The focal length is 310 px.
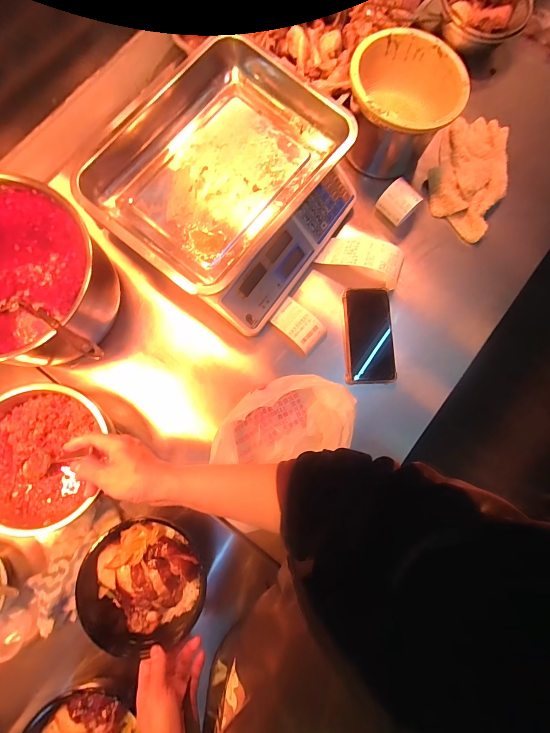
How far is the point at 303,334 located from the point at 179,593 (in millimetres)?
420

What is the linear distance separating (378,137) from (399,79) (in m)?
0.114

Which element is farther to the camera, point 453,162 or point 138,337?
point 453,162

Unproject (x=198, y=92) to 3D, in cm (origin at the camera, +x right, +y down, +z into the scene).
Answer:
(-12.0, -42.8, 49.2)

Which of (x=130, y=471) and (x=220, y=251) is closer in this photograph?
(x=130, y=471)

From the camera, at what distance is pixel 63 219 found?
43.8 centimetres

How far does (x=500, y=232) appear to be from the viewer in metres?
0.656

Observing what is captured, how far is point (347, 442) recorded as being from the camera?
0.490m

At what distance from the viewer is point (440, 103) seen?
0.546m

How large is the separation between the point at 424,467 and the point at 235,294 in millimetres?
349

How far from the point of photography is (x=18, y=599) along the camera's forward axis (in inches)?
18.67

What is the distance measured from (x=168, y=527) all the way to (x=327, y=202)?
1.892 feet

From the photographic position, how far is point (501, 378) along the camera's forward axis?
1.746m

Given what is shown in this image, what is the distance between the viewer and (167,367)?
561mm

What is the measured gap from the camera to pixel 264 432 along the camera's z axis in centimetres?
52.7

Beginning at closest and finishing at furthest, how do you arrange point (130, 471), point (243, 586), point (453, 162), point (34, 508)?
point (130, 471)
point (34, 508)
point (243, 586)
point (453, 162)

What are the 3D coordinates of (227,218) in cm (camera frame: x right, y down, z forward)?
(-7.3, -22.5, 47.8)

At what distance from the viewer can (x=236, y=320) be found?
505 mm

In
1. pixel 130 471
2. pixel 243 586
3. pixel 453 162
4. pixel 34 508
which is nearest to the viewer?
pixel 130 471

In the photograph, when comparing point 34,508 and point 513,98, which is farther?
point 513,98

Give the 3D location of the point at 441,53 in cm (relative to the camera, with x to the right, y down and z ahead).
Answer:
(27.4, -51.3, 51.6)

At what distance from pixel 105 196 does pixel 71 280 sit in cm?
14.0

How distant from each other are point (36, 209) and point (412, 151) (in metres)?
0.624
